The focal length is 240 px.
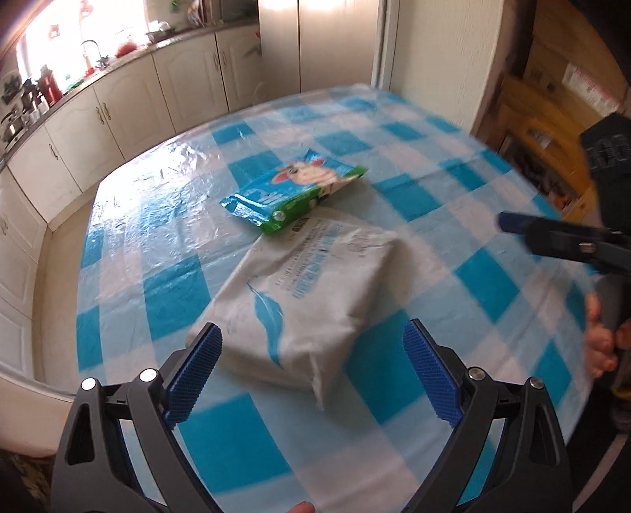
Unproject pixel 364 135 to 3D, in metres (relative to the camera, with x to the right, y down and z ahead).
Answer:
(0.069, -0.163, 0.288)

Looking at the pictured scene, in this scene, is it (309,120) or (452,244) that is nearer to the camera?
(452,244)

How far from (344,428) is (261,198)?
175mm

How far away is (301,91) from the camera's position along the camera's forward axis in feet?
2.893

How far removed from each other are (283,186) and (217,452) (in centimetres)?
20.4

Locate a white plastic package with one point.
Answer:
(304, 292)

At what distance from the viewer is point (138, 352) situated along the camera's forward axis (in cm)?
13.1

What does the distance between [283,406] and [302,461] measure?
0.036m

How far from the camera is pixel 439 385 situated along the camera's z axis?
7.1 centimetres

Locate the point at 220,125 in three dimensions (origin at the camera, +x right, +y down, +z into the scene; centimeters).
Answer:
(-14.4, -20.7, 31.9)

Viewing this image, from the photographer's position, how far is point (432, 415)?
0.359ft

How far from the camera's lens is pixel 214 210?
0.679 feet

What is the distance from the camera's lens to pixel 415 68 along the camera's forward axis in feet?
1.104

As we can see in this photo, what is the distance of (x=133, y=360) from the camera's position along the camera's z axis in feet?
0.418

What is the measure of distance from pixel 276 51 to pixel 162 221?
1.141 meters

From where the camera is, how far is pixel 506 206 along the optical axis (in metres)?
0.216

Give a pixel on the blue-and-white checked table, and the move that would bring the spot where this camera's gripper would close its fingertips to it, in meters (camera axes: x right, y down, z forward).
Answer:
[166, 292], offset (-0.111, -0.008, 0.029)

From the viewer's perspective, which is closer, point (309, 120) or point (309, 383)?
point (309, 383)

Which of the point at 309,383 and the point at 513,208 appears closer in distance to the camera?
the point at 309,383
